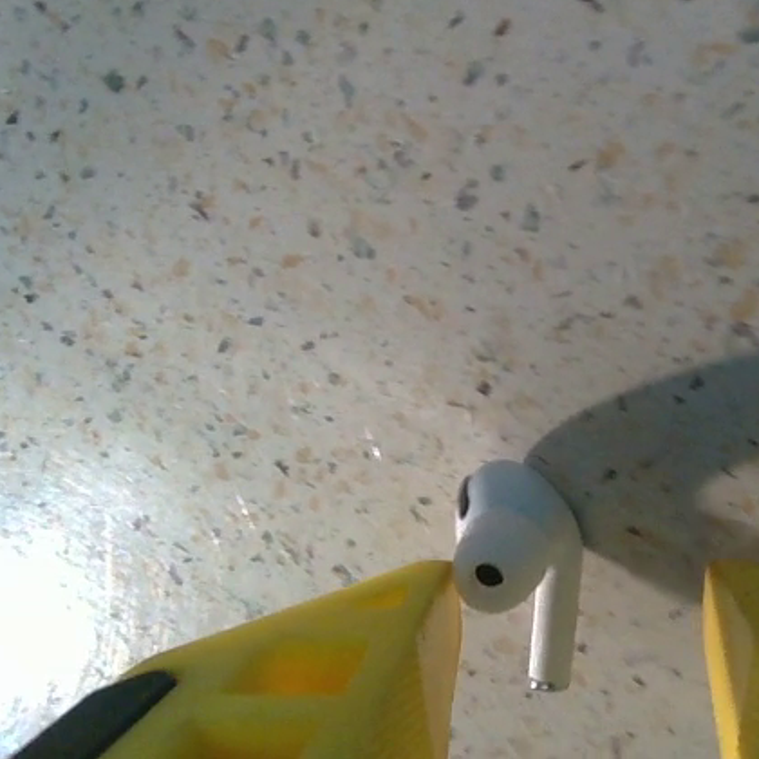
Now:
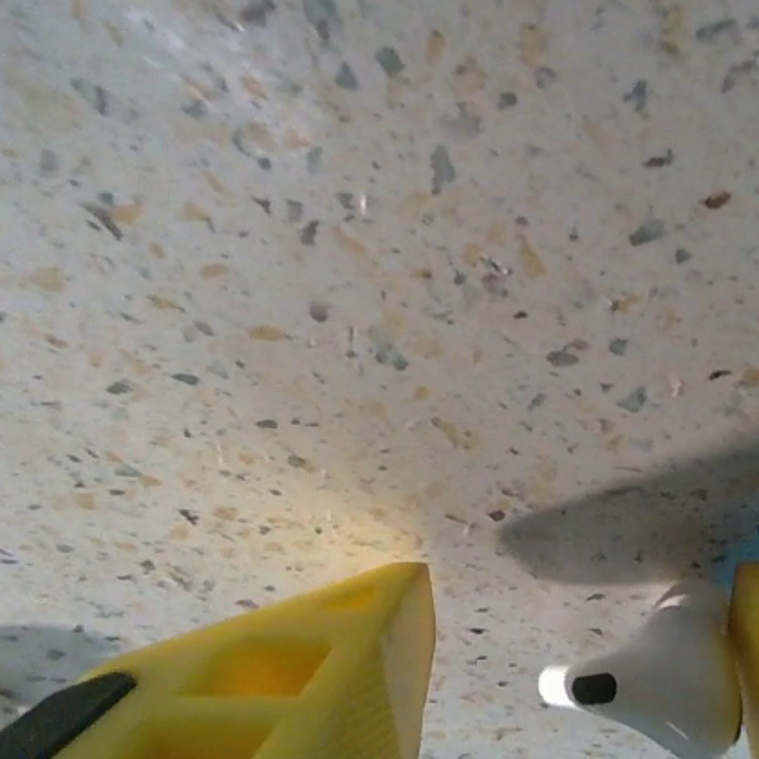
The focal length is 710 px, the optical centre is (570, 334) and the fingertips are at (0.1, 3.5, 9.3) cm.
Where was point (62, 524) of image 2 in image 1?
[211, 503]
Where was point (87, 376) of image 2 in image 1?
[207, 343]
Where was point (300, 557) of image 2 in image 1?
[363, 494]
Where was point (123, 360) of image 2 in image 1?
[222, 319]
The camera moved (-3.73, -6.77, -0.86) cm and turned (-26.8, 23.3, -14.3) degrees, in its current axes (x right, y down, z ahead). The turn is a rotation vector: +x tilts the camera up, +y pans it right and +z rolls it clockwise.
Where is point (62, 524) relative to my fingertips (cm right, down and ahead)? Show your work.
Same point in image 1: (211, 503)
Lens distortion: small
With the camera's turn undone = (211, 503) rotated by (26.8, -23.3, 14.3) degrees = (-306, -25)
Disparity in y = -25 − 524 = -549 px
Pixels from centre = -25 − 334 = -359 px
Depth = (focal length × move down − pixels from centre × move ahead) ÷ disparity = (710 × (-6.77) − (-359) × (-0.86)) ÷ (-549) = (-4806.7 − 308.74) ÷ (-549) = -5115.44 ÷ (-549) = 9.3 cm
Right of the camera = (x − centre x) × depth ÷ focal length = (62 − 570) × 9.3 ÷ 710 = -6.7 cm
Down from the camera = (y − centre y) × depth ÷ focal length = (524 − 334) × 9.3 ÷ 710 = 2.5 cm
Offset = (right, down, depth) − fingertips = (-6.7, 2.5, 9.3) − (0.1, 3.5, 9.3) = (-6.8, -1.0, 0.0) cm
Would closing now pinch that exact spot? no
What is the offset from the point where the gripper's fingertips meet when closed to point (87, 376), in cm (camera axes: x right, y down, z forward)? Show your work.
Same point in image 1: (207, 343)
Lens distortion: small
With the camera's turn undone = (207, 343) rotated by (26.8, -23.3, 14.3) degrees = (-356, -311)
Disparity in y = -311 − 376 = -687 px
Pixels from centre = -311 − 334 = -645 px
Depth = (focal length × move down − pixels from centre × move ahead) ÷ disparity = (710 × (-6.77) − (-645) × (-0.86)) ÷ (-687) = (-4806.7 − 554.7) ÷ (-687) = -5361.4 ÷ (-687) = 7.8 cm
Right of the camera = (x − centre x) × depth ÷ focal length = (87 − 570) × 7.8 ÷ 710 = -5.3 cm
Down from the camera = (y − centre y) × depth ÷ focal length = (376 − 334) × 7.8 ÷ 710 = 0.5 cm
Offset = (right, down, depth) − fingertips = (-5.3, 0.5, 7.8) − (0.1, 3.5, 9.3) = (-5.4, -3.0, -1.5) cm
Would closing now pinch that exact spot? no
